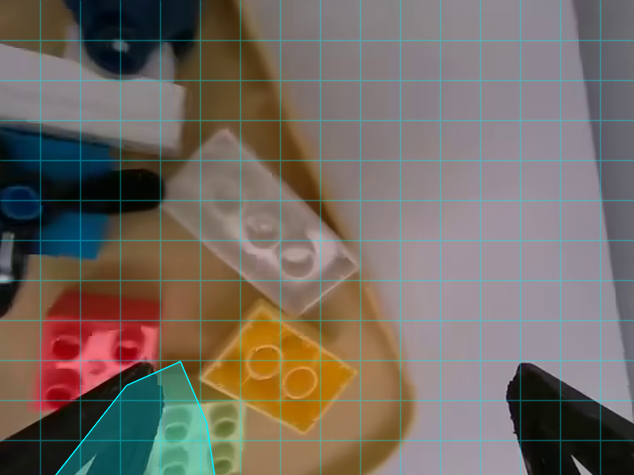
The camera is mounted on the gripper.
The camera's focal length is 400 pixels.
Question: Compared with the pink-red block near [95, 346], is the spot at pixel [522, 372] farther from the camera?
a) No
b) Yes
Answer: a)

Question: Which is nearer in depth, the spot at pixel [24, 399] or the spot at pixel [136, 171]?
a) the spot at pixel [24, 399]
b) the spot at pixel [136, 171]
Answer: b)

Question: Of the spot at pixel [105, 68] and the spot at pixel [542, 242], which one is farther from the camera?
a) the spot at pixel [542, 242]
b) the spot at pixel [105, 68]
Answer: a)

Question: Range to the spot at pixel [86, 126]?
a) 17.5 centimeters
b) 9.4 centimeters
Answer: b)

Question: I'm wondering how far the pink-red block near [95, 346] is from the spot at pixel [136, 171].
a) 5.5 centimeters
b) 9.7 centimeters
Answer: a)

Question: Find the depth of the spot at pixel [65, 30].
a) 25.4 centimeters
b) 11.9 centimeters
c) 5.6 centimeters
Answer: b)

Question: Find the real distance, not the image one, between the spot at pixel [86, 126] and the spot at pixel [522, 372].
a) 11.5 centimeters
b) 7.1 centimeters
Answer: a)

